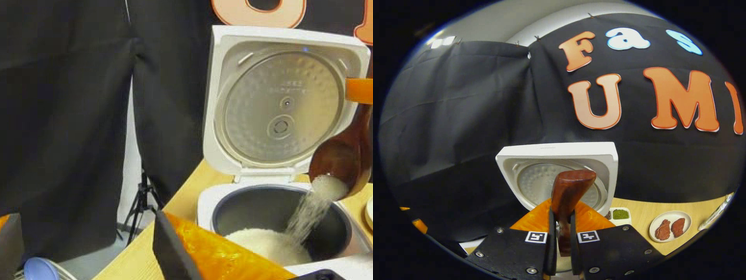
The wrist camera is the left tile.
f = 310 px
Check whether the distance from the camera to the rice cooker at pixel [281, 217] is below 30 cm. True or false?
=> false
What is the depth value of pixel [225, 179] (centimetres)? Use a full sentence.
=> Pixel [225, 179] lies at roughly 82.0 cm from the camera.
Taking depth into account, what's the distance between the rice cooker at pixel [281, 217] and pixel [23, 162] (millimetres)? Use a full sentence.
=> In the real scene, the rice cooker at pixel [281, 217] and pixel [23, 162] are separated by 586 mm, point to point.
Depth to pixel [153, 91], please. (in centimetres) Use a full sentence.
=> Pixel [153, 91] has a depth from the camera of 106.4 cm.
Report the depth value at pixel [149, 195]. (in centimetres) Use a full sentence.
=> The distance from the camera to pixel [149, 195] is 128.6 cm.
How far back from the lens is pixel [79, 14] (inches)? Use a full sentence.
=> The range from the camera to pixel [79, 14] is 28.6 in.
